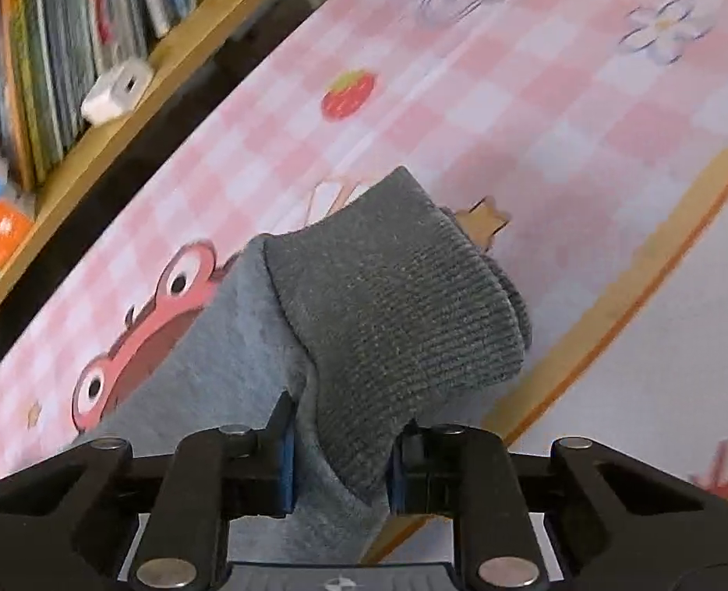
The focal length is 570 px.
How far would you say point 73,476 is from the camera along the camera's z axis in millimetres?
75

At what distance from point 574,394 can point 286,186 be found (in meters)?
0.20

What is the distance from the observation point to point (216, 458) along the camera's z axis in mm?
81

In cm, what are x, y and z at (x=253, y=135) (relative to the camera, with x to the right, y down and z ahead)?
(-7.0, -10.2, 35.7)

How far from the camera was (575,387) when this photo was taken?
0.17 meters

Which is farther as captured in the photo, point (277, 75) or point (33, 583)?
point (277, 75)

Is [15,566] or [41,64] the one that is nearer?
[15,566]

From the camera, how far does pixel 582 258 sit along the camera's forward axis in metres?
0.19

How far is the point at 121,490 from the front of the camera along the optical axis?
0.08m

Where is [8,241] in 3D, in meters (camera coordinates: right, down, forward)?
(-0.294, -0.042, 0.418)

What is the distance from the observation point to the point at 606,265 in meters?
0.19

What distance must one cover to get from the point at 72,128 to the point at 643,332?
46.0 centimetres

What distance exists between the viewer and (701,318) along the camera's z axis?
15.9cm

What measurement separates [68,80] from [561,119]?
0.40 metres

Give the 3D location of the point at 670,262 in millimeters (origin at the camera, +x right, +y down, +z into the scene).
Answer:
(101, -10, 172)

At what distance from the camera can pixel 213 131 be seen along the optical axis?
0.39m

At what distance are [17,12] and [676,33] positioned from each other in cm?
45.4

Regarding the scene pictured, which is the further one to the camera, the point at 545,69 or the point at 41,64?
the point at 41,64

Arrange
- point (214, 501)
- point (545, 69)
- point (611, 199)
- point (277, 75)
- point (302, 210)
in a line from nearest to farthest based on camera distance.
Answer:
point (214, 501)
point (611, 199)
point (545, 69)
point (302, 210)
point (277, 75)

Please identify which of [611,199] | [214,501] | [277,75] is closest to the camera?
[214,501]

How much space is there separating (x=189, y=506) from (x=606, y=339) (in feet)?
0.48

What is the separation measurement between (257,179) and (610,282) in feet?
0.70

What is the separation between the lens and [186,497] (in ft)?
0.23
